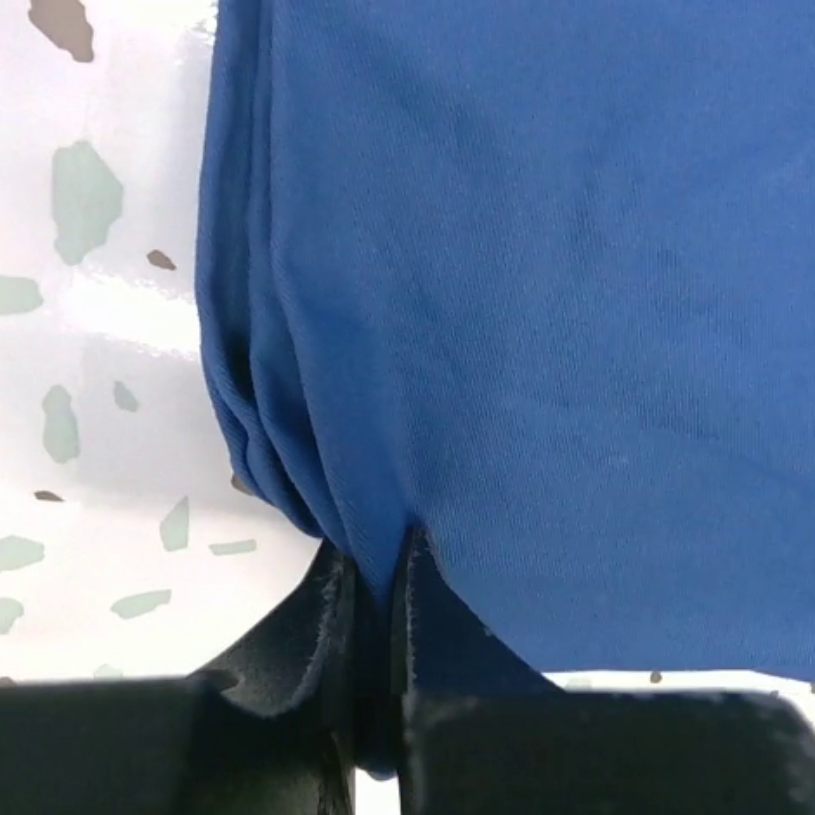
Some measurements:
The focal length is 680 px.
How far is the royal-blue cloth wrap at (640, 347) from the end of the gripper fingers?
Looks like 0.068 metres.

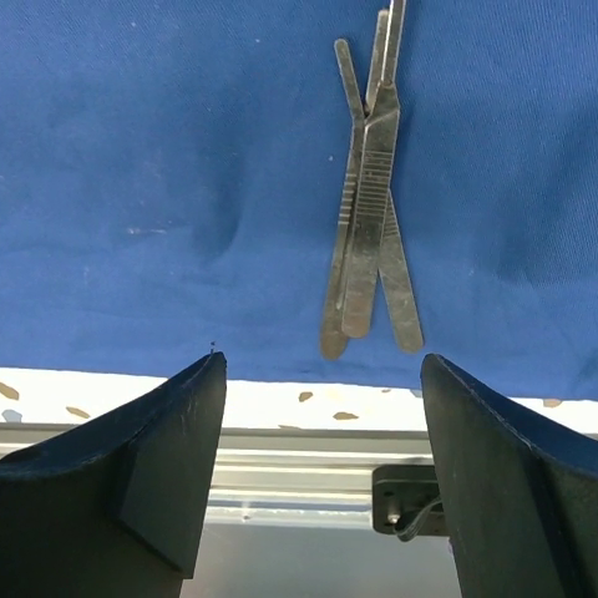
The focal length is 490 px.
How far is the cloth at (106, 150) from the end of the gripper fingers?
Looks like 0.096 metres.

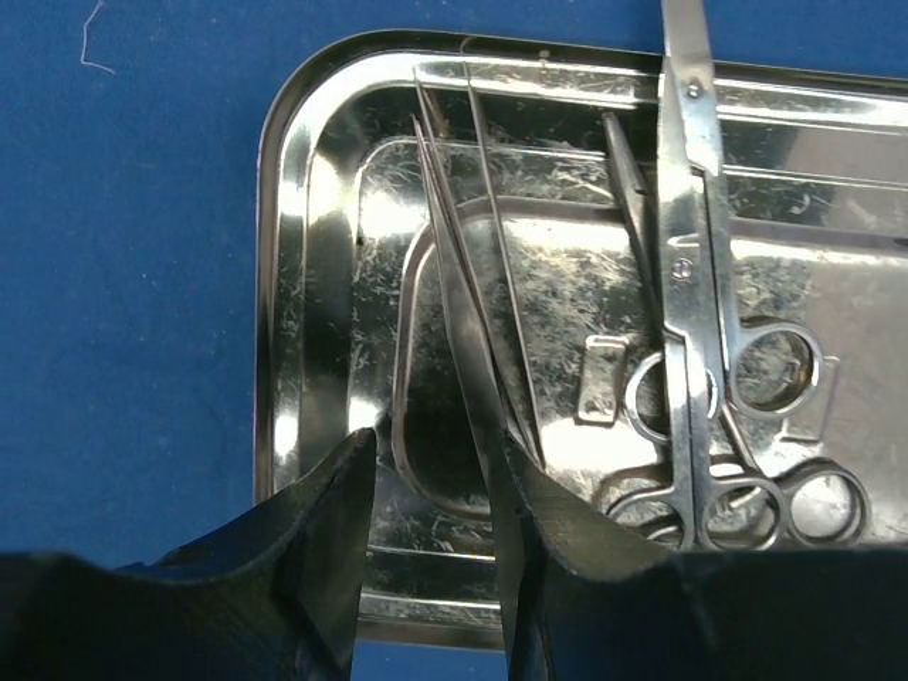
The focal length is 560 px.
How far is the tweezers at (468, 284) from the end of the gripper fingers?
Looks like 0.042 metres.

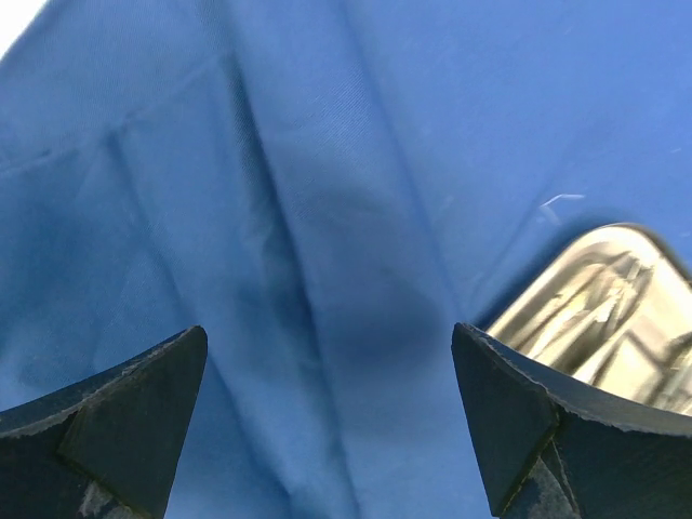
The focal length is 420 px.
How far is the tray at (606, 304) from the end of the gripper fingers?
Looks like 0.147 metres.

